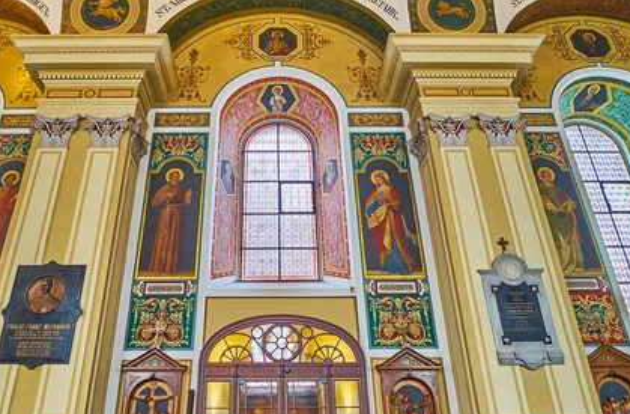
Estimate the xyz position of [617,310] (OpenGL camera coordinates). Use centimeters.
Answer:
(391, -134, -786)

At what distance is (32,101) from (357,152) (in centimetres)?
506

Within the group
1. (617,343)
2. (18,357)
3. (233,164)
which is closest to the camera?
(18,357)

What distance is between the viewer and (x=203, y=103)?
29.4 ft

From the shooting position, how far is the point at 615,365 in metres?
7.42

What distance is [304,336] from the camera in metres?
7.44

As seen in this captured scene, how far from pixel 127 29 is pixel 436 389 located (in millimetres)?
6815

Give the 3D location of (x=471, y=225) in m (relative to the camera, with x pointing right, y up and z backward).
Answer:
(1.96, -0.22, -7.49)

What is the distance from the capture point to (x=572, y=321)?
23.3 feet

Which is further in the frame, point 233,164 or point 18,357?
point 233,164

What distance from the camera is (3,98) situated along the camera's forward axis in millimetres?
8818

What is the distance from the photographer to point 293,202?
8.76 meters

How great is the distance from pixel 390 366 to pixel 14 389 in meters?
4.27

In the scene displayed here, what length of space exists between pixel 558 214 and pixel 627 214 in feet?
4.58

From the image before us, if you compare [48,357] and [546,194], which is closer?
[48,357]

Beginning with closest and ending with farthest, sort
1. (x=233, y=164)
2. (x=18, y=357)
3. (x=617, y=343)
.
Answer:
(x=18, y=357) → (x=617, y=343) → (x=233, y=164)

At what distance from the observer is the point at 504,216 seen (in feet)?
25.0

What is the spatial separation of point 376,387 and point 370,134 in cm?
369

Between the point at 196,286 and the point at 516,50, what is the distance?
222 inches

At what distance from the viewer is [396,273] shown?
783 centimetres

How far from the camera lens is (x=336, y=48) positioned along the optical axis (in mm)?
9719

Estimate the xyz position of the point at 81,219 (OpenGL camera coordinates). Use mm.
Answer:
(-2925, -151, -7188)

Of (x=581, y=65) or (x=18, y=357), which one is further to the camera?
(x=581, y=65)
